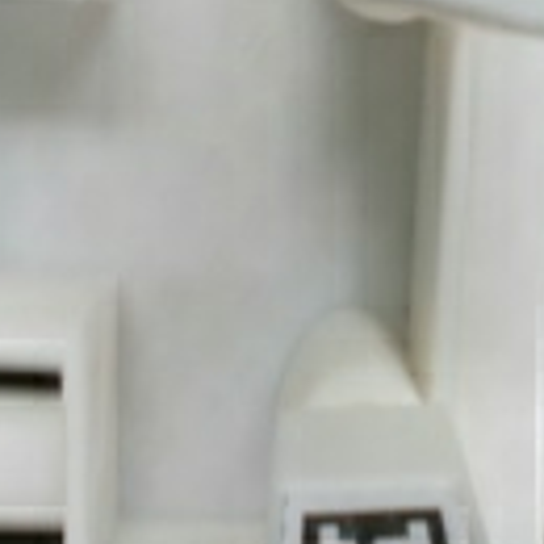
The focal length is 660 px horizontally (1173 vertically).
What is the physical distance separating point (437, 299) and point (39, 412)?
0.256 feet

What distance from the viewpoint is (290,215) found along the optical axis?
0.144 metres

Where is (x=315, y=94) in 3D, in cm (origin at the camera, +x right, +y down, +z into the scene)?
(0.9, -2.1, 14.1)

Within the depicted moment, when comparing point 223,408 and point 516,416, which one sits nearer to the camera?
point 516,416

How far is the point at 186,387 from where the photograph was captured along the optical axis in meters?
0.149

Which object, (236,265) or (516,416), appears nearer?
(516,416)

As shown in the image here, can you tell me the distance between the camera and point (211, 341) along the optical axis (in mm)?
148

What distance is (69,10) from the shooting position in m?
0.140

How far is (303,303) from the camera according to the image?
5.77 inches

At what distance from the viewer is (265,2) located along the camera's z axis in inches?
5.47

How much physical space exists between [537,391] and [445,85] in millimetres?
37

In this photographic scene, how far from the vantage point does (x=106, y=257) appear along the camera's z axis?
146mm

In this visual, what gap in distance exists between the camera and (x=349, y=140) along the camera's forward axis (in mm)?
142

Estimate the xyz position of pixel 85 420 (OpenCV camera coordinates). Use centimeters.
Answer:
(-3.4, 1.5, 12.4)

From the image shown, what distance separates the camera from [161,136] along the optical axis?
14.3cm

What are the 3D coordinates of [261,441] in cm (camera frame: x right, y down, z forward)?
(-0.2, 2.2, 15.0)

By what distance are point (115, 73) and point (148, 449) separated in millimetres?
47

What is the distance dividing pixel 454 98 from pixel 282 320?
0.162ft

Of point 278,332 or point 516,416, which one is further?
point 278,332

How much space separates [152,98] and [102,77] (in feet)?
0.033
